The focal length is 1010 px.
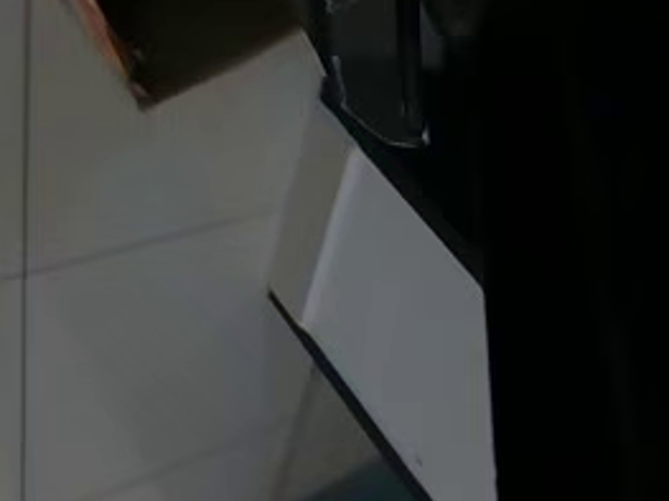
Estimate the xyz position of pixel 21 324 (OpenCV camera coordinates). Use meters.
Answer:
(-0.311, 0.074, 1.041)

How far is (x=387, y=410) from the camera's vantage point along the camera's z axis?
1.088 m

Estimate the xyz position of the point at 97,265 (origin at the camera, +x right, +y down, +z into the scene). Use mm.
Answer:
(-237, 15, 1046)

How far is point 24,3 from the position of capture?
822mm

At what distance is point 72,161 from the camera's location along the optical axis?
944 millimetres

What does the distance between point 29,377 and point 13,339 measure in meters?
0.068

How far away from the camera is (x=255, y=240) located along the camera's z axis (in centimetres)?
116.0

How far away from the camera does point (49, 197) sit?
3.136ft

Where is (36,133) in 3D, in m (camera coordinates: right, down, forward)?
(-0.256, -0.101, 0.903)

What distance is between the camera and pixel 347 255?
107.6 centimetres

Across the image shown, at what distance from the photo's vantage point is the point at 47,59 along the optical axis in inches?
34.02

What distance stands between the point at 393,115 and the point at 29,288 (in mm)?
975

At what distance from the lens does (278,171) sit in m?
1.105

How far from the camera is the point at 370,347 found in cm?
108.5
